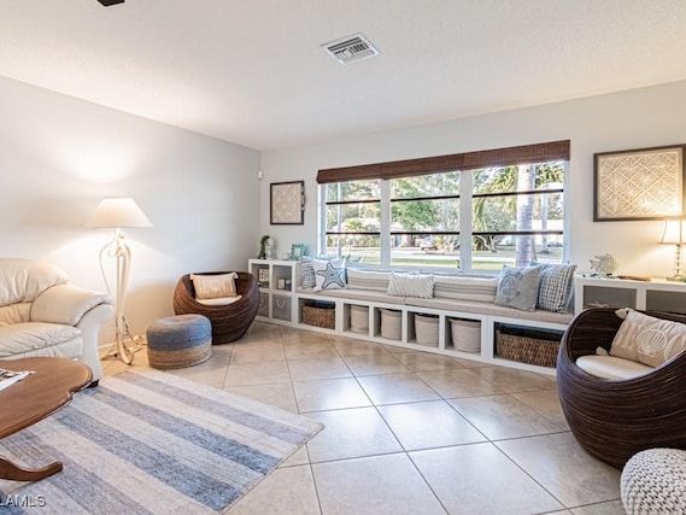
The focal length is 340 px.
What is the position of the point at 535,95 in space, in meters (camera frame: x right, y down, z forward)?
(1.83, -1.53, 3.20)

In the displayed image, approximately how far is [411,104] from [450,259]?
5.85ft

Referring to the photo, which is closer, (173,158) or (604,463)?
(604,463)

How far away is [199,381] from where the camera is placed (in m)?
2.82

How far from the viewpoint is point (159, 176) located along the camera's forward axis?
13.3 feet

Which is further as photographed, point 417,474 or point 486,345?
point 486,345

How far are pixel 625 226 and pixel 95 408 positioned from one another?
14.8 feet

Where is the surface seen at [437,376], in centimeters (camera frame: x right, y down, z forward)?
(82, 104, 295)

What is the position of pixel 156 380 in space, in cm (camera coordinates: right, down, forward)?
(-155, 102, 284)

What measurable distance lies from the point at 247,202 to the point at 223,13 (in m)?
3.30

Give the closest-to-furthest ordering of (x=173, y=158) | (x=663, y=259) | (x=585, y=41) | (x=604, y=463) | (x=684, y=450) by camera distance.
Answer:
1. (x=684, y=450)
2. (x=604, y=463)
3. (x=585, y=41)
4. (x=663, y=259)
5. (x=173, y=158)

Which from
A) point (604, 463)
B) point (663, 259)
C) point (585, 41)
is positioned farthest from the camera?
point (663, 259)

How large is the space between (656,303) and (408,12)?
289 cm

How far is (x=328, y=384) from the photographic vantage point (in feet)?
9.18

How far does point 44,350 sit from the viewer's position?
245cm

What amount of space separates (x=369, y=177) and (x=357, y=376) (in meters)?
2.55

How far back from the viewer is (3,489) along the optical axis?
1605mm

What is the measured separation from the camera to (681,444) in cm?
145

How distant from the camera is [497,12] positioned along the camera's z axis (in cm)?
200

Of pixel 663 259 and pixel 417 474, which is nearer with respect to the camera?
pixel 417 474

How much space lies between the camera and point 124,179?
12.2ft

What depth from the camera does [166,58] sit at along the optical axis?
2547 millimetres

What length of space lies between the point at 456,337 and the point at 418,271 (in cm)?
95
